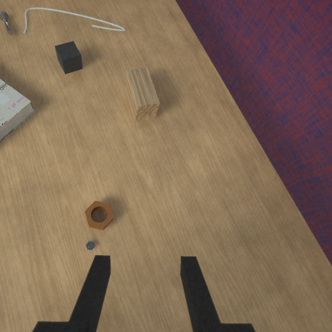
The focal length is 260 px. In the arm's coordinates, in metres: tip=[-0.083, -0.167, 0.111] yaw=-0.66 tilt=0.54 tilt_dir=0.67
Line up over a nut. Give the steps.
Nut: at (87, 244)
Spot straight below the gripper: (125, 265)
Offset right in the picture ≈ -0.048 m
Offset up in the picture ≈ 0.025 m
Picture right, in the arm's axes = (cos(yaw), sin(yaw)) = (cos(-0.66), sin(-0.66)) = (0.790, -0.613)
Picture up, in the arm's axes = (-sin(yaw), cos(yaw)) = (0.613, 0.790)
Move = offset right × picture right + offset up × picture up = -0.048 × (0.790, -0.613) + 0.025 × (0.613, 0.790) = (-0.023, 0.049) m
New position = tip + move = (-0.083, -0.167) + (-0.023, 0.049) = (-0.106, -0.118) m
Length of the move = √((-0.023)² + 0.049²) = 0.054 m
Lined up already (within 0.02 m)? 0.054 ≥ 0.02, so no
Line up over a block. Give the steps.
Block: at (141, 94)
Spot straight below the gripper: (125, 265)
Offset right in the picture ≈ 0.011 m
Offset up in the picture ≈ 0.227 m
Picture right, in the arm's axes = (cos(yaw), sin(yaw)) = (cos(-0.66), sin(-0.66)) = (0.790, -0.613)
Picture up, in the arm's axes = (-sin(yaw), cos(yaw)) = (0.613, 0.790)
Move = offset right × picture right + offset up × picture up = 0.011 × (0.790, -0.613) + 0.227 × (0.613, 0.790) = (0.148, 0.173) m
New position = tip + move = (-0.083, -0.167) + (0.148, 0.173) = (0.065, 0.006) m
Length of the move = √(0.148² + 0.173²) = 0.228 m
Lined up already (within 0.02 m)? 0.228 ≥ 0.02, so no
